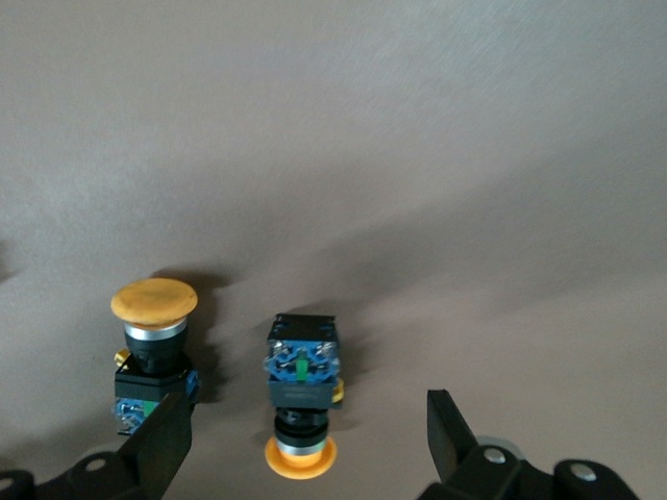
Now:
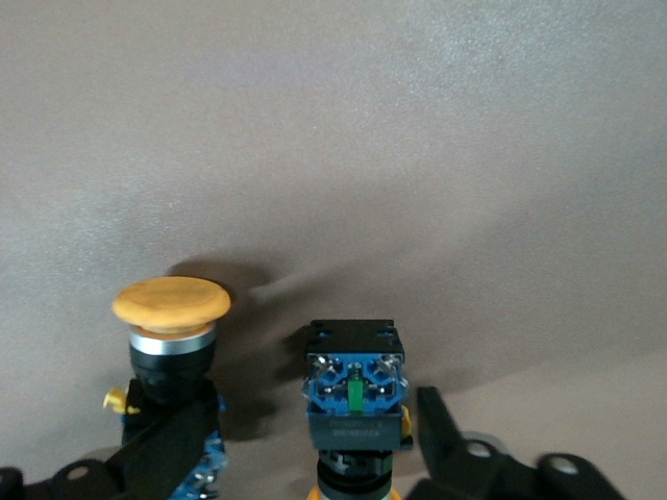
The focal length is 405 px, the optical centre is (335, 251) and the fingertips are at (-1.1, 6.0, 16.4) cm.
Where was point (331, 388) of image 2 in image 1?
[285, 364]
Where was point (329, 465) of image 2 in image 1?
[282, 418]
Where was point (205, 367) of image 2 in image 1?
[181, 345]
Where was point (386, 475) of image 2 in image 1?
[322, 426]
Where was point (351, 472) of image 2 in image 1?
[298, 423]
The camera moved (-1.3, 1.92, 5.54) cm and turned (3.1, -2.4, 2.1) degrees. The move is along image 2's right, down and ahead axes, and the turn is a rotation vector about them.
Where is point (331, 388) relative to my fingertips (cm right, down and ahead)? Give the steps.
In image 1: (285, 364)
Lens distortion: small
With the camera's turn undone = (285, 364) rotated by (-3.1, 2.4, -2.1) degrees = (306, 389)
Parallax in x = 306 - 331 = -25 px
Pixels from centre = 306 - 335 = -29 px
Depth = (focal length * move right - pixels from centre * move ahead) / parallax = (405 * (-1.3) - (-29) * 5.54) / (-25) = (-526.5 - (-160.66)) / (-25) = -365.84 / (-25) = 14.6 cm
Right of the camera = (x - centre x) * depth / focal length = (331 - 335) * 14.6 / 405 = -0.1 cm
Down from the camera = (y - centre y) * depth / focal length = (388 - 251) * 14.6 / 405 = 4.9 cm
From the fingertips = (right, down, depth) - fingertips = (-0.1, 4.9, 14.6) - (-1.1, 6.0, 16.4) = (1.0, -1.1, -1.8) cm
Between the fingers? maybe
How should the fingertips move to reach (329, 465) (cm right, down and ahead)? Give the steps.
In image 1: (282, 418)
Lens distortion: small
With the camera's turn undone = (282, 418) rotated by (-3.1, 2.4, -2.1) degrees = (305, 445)
Parallax in x = 305 - 329 = -24 px
Pixels from centre = 305 - 335 = -30 px
Depth = (focal length * move right - pixels from centre * move ahead) / parallax = (405 * (-1.3) - (-30) * 5.54) / (-24) = (-526.5 - (-166.2)) / (-24) = -360.3 / (-24) = 15.0 cm
Right of the camera = (x - centre x) * depth / focal length = (329 - 335) * 15.0 / 405 = -0.2 cm
Down from the camera = (y - centre y) * depth / focal length = (465 - 251) * 15.0 / 405 = 7.9 cm
From the fingertips = (right, down, depth) - fingertips = (-0.2, 7.9, 15.0) - (-1.1, 6.0, 16.4) = (0.9, 1.9, -1.4) cm
Between the fingers? no
